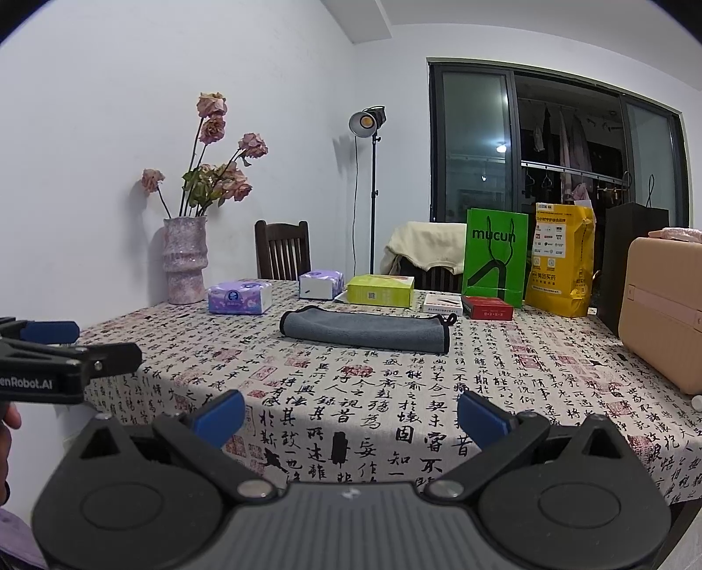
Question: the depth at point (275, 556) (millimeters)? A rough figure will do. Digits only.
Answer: 36

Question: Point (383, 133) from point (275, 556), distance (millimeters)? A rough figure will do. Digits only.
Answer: 2574

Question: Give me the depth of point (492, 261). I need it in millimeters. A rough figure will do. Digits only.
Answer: 855

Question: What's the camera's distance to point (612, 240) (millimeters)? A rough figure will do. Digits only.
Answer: 681

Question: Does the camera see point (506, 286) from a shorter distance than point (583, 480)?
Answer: No

